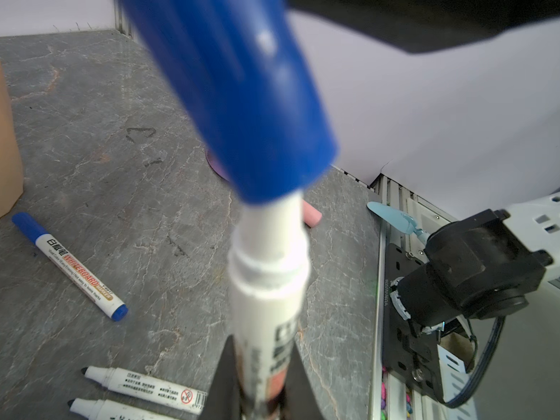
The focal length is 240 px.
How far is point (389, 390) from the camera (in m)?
0.259
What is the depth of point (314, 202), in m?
0.411
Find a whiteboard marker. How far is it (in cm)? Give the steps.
Position in the image: (86, 281)
Edges: (15, 214), (123, 316)
Apparent span = √((123 - 15)² + (316 - 214)²) = 149 px
True span ≈ 13.7 cm
Depth = focal length × true span / apparent span = 240 × 13.7 / 149 = 22.1 cm
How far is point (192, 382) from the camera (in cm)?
20.2
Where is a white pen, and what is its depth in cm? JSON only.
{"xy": [122, 381], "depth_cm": 17.7}
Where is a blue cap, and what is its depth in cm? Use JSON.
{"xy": [31, 228], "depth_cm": 22.1}
